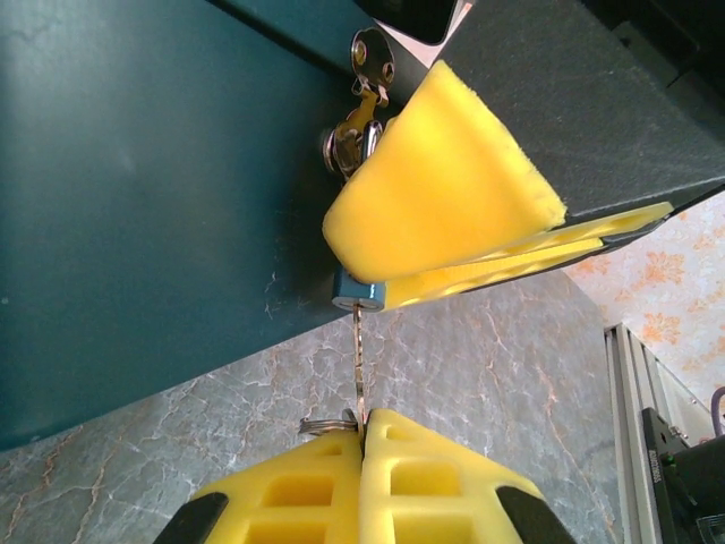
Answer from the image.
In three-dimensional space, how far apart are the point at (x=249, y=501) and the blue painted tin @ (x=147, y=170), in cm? roughly 5 cm
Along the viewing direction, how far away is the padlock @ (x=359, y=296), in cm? roughly 9 cm
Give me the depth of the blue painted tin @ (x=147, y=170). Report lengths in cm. roughly 6 cm
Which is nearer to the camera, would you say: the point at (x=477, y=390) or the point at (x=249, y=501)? the point at (x=249, y=501)
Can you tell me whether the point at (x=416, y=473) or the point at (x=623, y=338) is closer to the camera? the point at (x=416, y=473)
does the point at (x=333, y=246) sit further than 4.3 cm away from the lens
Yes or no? yes
